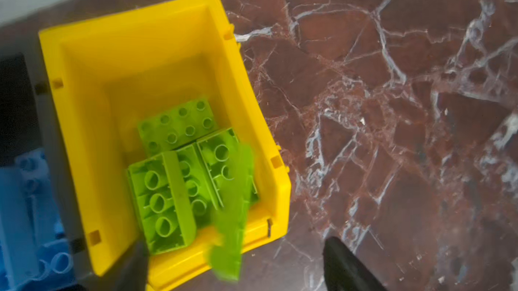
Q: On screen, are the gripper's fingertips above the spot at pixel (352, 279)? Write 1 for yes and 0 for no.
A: 1
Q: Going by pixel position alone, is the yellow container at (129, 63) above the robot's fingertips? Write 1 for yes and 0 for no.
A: 1
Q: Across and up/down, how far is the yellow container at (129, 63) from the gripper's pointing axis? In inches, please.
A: Left: 3.6 inches; up: 1.1 inches
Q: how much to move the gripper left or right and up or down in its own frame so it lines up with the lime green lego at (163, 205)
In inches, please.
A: Left: 2.2 inches; down: 2.2 inches
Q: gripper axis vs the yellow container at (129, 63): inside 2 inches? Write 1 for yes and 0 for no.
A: 0
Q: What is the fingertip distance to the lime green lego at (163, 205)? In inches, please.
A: About 4.3 inches
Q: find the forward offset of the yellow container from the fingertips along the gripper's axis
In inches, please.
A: About 5.6 inches
